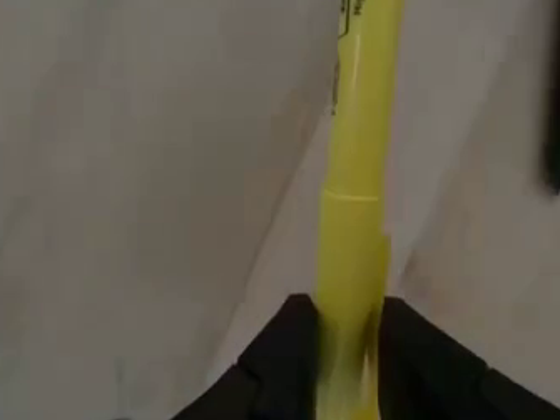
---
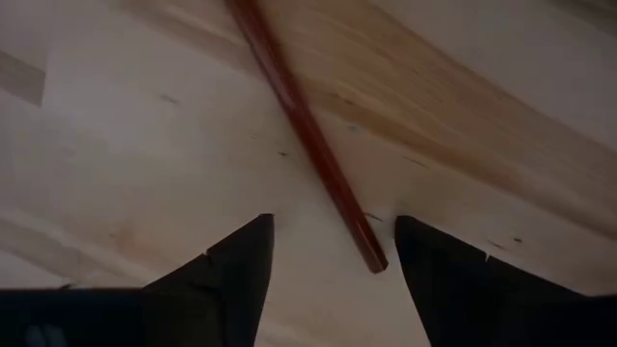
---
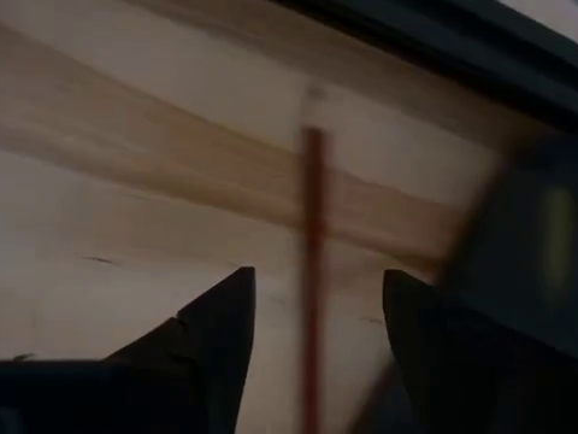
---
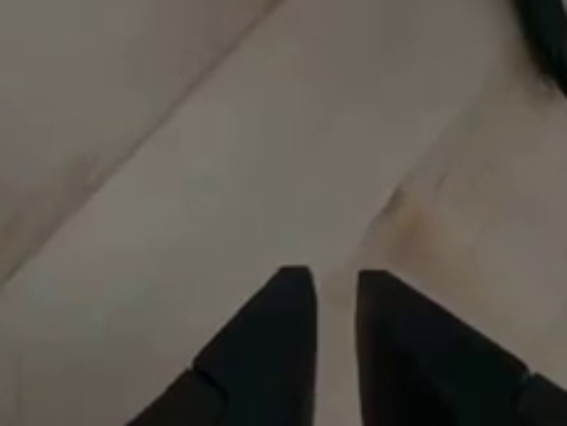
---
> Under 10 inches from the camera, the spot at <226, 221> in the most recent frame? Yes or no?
Yes.
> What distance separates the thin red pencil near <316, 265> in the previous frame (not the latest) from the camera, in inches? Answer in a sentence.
I'd estimate 5.6 inches.
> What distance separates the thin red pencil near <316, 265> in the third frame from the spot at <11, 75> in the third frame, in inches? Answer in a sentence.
I'd say 4.4 inches.
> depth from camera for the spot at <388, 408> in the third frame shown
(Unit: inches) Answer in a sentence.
I'd say 6.4 inches.
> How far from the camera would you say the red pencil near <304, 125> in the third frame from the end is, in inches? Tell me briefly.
3.7 inches, roughly.
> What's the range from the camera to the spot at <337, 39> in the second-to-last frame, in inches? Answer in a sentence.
Its depth is about 4.9 inches.
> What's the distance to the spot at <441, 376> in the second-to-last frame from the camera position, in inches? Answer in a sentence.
Its depth is about 2.9 inches.
